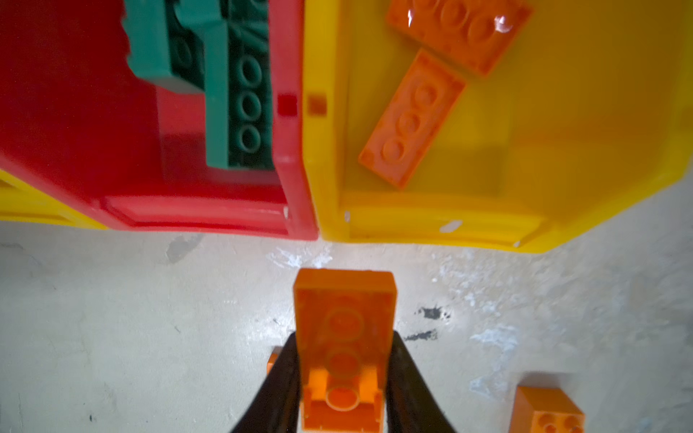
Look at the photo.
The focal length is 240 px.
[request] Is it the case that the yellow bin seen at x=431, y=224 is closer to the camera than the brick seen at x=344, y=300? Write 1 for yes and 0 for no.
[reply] 0
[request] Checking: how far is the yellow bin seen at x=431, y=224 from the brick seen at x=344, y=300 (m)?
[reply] 0.07
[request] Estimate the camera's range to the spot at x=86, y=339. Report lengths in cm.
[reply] 19
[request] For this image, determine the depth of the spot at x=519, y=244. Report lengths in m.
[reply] 0.12
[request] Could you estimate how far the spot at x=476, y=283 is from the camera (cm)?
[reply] 17
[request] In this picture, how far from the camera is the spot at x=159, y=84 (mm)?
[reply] 134
